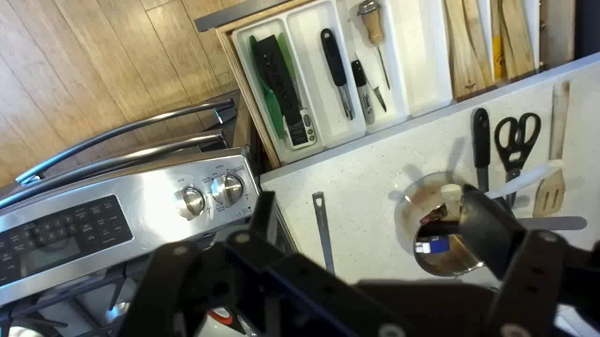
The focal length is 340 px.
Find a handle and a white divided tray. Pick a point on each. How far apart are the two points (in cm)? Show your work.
Handle: pixel (328, 39), depth: about 65.6 cm
White divided tray: pixel (303, 21), depth: about 64.7 cm
Difference across the image: about 5.6 cm
Depth difference = 65.6 - 64.7 = 0.9 cm
Total distance = sqrt(difference across the image^2 + depth difference^2) = sqrt(5.6^2 + 0.9^2) = 5.7 cm
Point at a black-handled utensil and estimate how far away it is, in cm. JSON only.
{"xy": [480, 117], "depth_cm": 59.9}
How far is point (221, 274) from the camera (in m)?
0.112
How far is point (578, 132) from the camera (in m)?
0.658
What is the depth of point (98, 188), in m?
0.586
